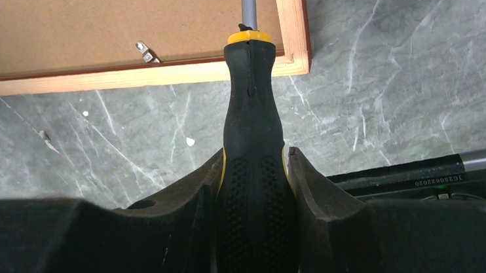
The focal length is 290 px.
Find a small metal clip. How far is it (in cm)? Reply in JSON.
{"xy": [148, 56], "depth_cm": 20.4}
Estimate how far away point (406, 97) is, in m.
0.196
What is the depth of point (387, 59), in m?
0.184
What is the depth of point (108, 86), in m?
0.218
